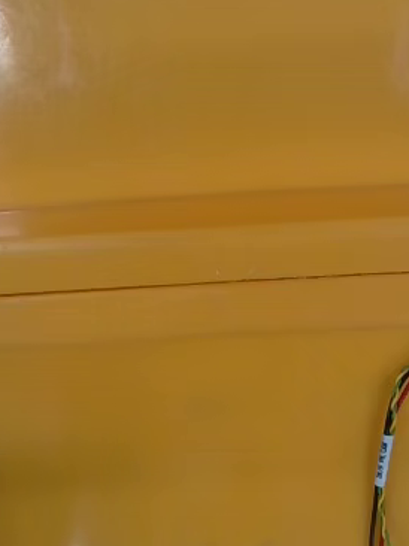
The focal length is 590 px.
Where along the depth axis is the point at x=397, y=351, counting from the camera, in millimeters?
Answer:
228 mm
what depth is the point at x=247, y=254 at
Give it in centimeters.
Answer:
16.0 cm
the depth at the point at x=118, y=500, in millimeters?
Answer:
248 mm
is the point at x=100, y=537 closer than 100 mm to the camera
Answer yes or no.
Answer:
no
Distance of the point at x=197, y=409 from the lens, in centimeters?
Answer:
23.8 cm
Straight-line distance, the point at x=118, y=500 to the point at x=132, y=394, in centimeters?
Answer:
5.0 cm
